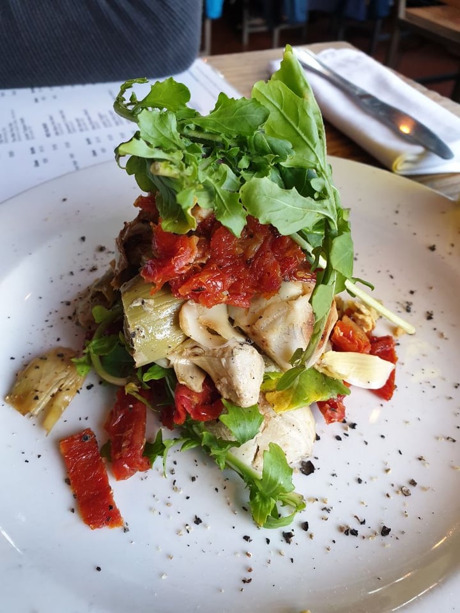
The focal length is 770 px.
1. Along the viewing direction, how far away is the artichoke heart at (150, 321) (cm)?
32.0 cm
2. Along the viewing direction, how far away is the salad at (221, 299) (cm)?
31.8 cm
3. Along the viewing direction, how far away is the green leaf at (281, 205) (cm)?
28.0 cm
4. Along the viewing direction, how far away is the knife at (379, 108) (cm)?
50.7 cm
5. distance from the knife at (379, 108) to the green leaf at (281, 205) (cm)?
25.8 cm
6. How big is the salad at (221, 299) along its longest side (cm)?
20.9 cm
